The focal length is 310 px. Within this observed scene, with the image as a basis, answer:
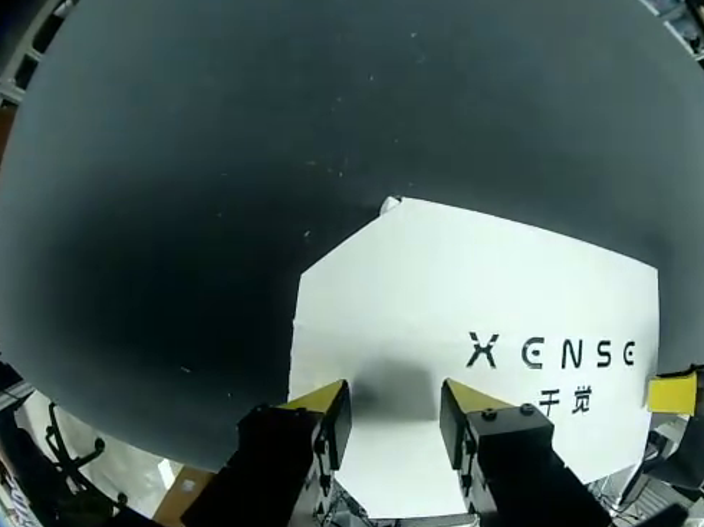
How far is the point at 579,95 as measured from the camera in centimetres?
17.2

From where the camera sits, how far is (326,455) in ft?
0.25

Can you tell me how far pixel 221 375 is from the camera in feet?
0.55

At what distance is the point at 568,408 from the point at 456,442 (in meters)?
0.10

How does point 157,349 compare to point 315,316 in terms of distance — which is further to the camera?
point 157,349

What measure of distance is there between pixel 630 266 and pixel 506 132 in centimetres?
13.6

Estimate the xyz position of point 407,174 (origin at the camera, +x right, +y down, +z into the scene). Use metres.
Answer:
(0.031, -0.052, 0.169)

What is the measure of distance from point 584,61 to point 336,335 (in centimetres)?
31.4

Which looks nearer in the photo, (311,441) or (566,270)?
(311,441)

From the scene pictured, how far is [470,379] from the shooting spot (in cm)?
11.8

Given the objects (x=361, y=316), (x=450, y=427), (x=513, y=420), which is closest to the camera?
(x=513, y=420)

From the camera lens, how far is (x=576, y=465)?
111mm

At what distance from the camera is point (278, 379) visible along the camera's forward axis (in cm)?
16.9

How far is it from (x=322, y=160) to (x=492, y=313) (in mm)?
123

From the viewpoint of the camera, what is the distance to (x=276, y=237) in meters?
0.17

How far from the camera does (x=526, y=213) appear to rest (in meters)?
0.17

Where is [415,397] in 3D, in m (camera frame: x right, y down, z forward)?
(0.026, 0.056, 0.117)

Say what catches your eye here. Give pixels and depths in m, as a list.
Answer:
- box (497, 339): 0.121 m
